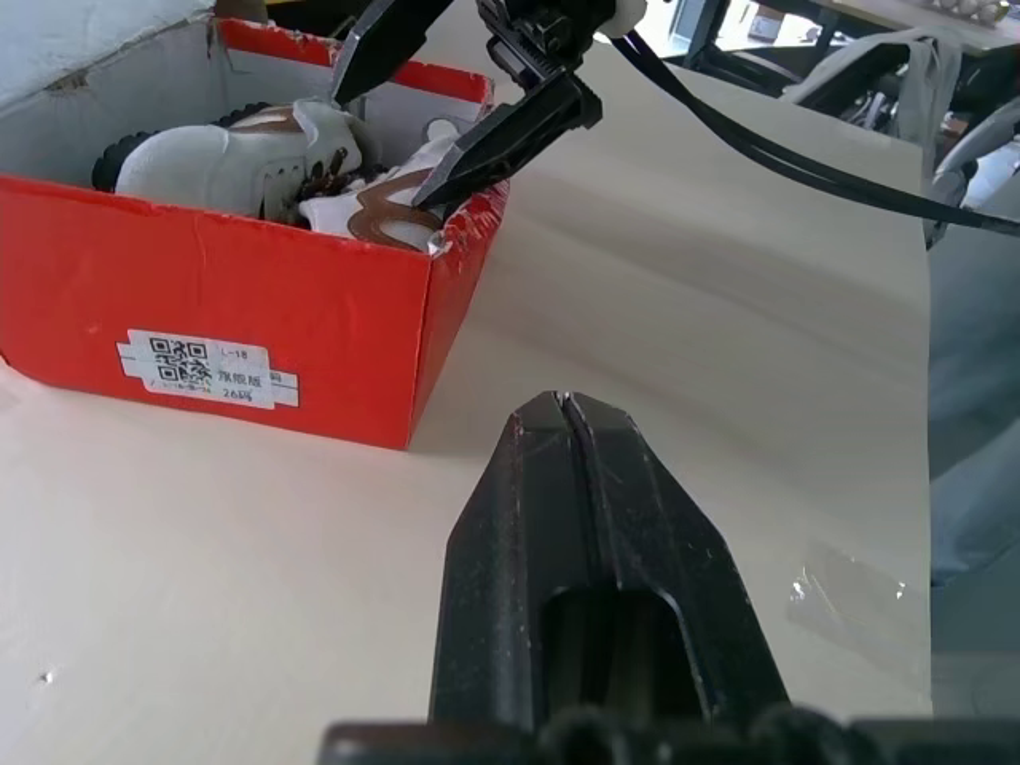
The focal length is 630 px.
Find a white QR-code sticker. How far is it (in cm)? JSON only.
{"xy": [176, 365], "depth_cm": 21.9}
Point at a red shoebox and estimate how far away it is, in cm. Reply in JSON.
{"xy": [139, 302], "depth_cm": 20.0}
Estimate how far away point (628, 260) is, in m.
0.371
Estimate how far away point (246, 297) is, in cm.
19.6
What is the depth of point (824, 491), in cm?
26.7
